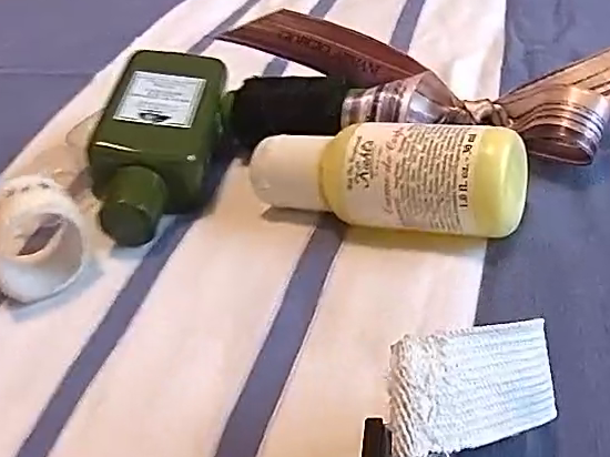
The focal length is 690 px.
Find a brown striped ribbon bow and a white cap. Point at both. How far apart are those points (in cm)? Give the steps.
Brown striped ribbon bow: pixel (560, 114), depth ≈ 20.7 cm
White cap: pixel (283, 164), depth ≈ 20.3 cm
Offset in the image plane ≈ 8.8 cm
Depth offset = 20.7 - 20.3 = 0.4 cm
Total distance = √(offset in the image plane² + depth offset²) = √(8.8² + 0.4²) = 8.8 cm
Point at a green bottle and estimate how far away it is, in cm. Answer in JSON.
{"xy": [154, 139], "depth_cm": 21.0}
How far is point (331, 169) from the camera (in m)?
0.192
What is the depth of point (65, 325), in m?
0.183
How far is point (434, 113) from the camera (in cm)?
21.3
